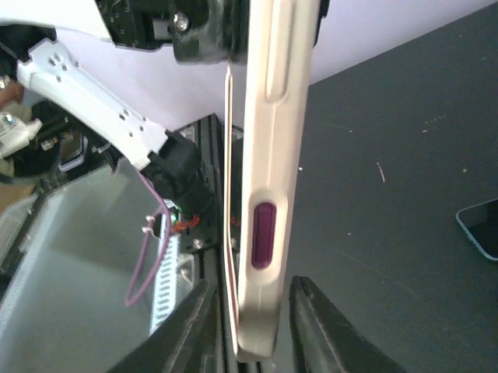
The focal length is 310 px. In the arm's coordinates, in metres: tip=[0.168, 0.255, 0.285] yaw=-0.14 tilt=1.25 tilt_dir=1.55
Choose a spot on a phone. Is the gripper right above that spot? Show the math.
Phone: pixel (478, 219)
Spot straight below the gripper: below the picture
Error right in the picture ≈ 0.178 m
Error up in the picture ≈ 0.178 m
Picture right, in the arm's axes = (cos(yaw), sin(yaw)) = (cos(-0.14), sin(-0.14)) = (0.990, -0.140)
Picture up, in the arm's axes = (-sin(yaw), cos(yaw)) = (0.140, 0.990)
Move = error right * picture right + error up * picture up = 0.178 * (0.990, -0.140) + 0.178 * (0.140, 0.990) = (0.201, 0.151) m
Goal = tip + move = (0.168, 0.255) + (0.201, 0.151) = (0.369, 0.406) m
Length of the move = sqrt(0.201^2 + 0.151^2) = 0.251 m
Lined up (within 0.02 m)? 0.251 >= 0.02, so no
